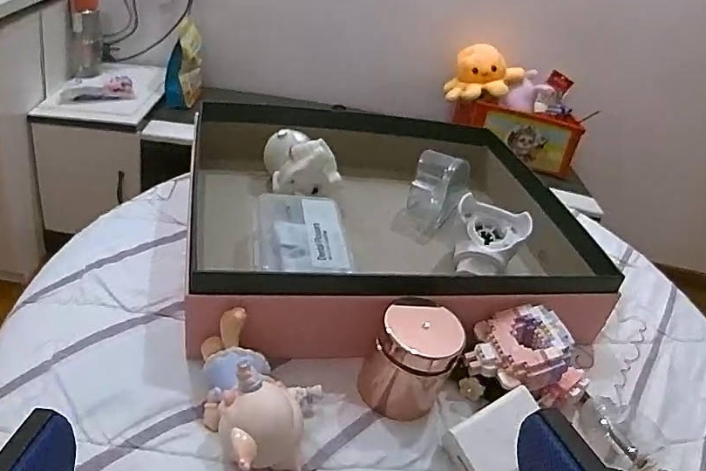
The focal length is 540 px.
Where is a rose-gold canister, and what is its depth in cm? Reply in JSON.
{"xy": [423, 339], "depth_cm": 26.1}
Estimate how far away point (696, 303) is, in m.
1.66
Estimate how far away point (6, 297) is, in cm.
127.2
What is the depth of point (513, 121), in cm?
127.4
